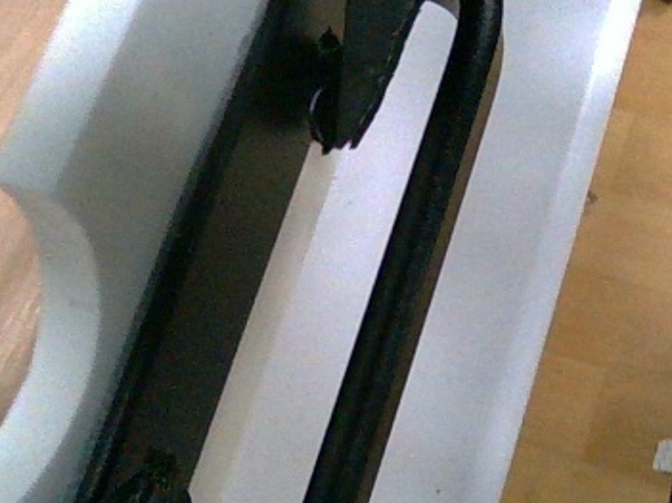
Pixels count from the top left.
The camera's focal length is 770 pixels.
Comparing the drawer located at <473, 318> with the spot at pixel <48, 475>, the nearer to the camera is the spot at pixel <48, 475>.
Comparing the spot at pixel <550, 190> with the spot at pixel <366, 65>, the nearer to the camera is the spot at pixel <366, 65>.
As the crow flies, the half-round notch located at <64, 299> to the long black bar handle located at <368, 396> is 0.041 metres.
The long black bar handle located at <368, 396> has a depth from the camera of 0.104 metres.
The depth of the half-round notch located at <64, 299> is 0.094 metres.
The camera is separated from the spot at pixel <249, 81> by 0.104 metres.
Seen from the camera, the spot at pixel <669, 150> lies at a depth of 1.040 metres.
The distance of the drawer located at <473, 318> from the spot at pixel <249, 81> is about 0.184 metres.
